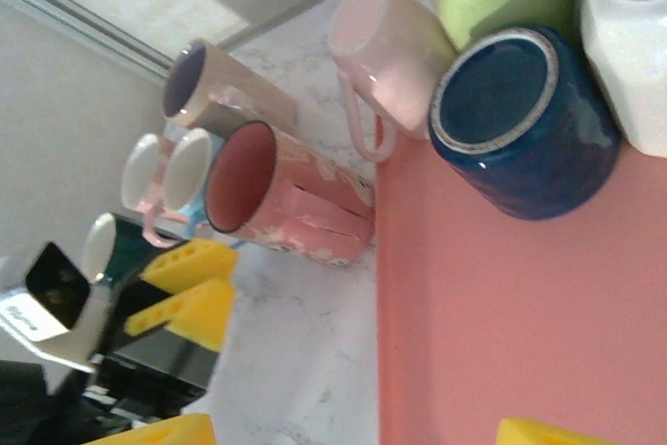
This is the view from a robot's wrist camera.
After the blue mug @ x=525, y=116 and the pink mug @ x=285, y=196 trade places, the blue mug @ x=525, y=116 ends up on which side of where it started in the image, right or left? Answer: Left.
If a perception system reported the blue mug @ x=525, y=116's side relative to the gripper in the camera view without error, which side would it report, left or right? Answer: Right.
